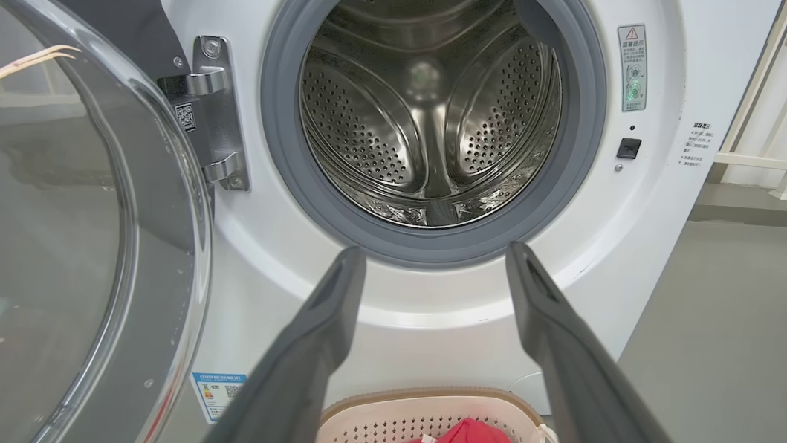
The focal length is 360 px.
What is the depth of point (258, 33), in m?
0.300
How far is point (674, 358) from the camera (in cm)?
72.0
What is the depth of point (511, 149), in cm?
73.5
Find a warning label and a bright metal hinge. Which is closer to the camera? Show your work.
Warning label: pixel (633, 47), depth ~ 33.7 cm
Bright metal hinge: pixel (200, 92), depth ~ 28.4 cm
Compare the depths: 28.4 < 33.7
Closer: bright metal hinge
